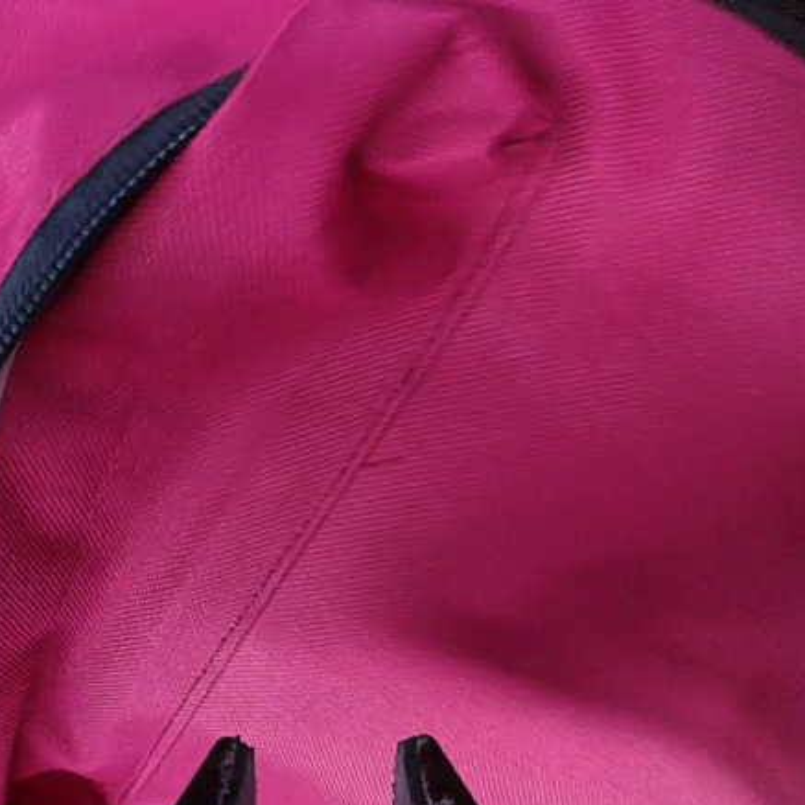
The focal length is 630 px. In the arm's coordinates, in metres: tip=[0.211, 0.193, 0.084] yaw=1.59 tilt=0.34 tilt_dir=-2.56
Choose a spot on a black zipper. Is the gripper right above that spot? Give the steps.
Black zipper: pixel (30, 293)
Spot straight below the gripper: (356, 665)
Error right in the picture ~ -0.032 m
Error up in the picture ~ 0.074 m
Picture right, in the arm's axes = (cos(yaw), sin(yaw)) = (cos(1.59), sin(1.59)) = (-0.019, 1.000)
Picture up, in the arm's axes = (-sin(yaw), cos(yaw)) = (-1.000, -0.019)
Move = error right * picture right + error up * picture up = -0.032 * (-0.019, 1.000) + 0.074 * (-1.000, -0.019) = (-0.073, -0.033) m
Goal = tip + move = (0.211, 0.193) + (-0.073, -0.033) = (0.138, 0.160) m
Length of the move = sqrt((-0.073)**2 + (-0.033)**2) = 0.080 m
Lined up (within 0.02 m)? 0.080 >= 0.02, so no
